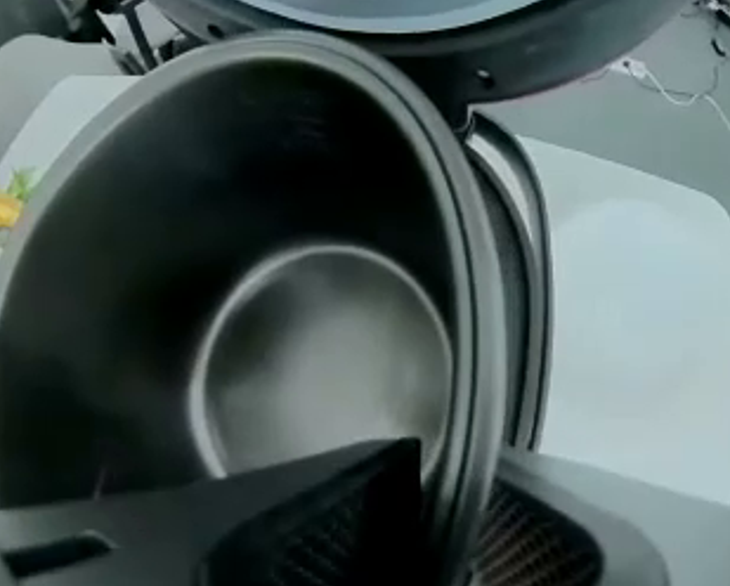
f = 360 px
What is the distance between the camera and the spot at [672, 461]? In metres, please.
0.239 m

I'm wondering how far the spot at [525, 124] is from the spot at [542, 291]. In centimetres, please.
134.1 cm

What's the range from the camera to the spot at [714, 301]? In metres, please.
0.263 m

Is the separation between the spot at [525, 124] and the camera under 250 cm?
Yes

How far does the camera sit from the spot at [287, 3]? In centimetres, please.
13.1 cm

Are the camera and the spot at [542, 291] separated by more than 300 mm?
No

